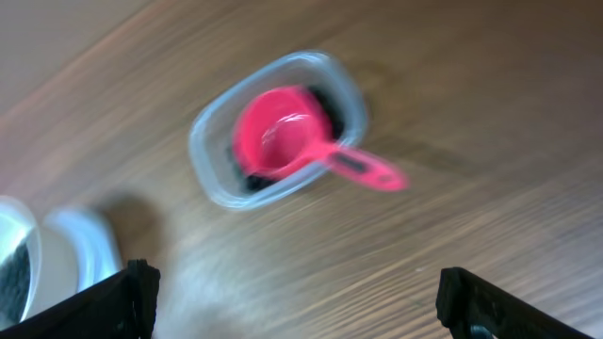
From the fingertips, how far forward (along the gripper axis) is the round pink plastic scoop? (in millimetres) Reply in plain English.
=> Roughly 241 mm.
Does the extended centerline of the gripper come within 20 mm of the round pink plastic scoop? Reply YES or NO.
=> NO.
